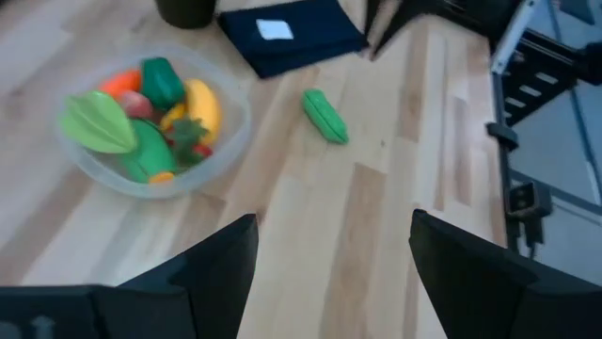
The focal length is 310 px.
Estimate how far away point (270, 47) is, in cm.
45.2
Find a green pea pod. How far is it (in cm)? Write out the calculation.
Position in the image: (323, 114)
Endpoints: (305, 91), (343, 144)
Size in pixels = √((343 − 305)² + (144 − 91)²) = 65 px
Real size ≈ 8.8 cm
Depth = focal length × real size / size in pixels = 310 × 8.8 / 65 = 42.0 cm
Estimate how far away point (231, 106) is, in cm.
36.5
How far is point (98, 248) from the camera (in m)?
0.28
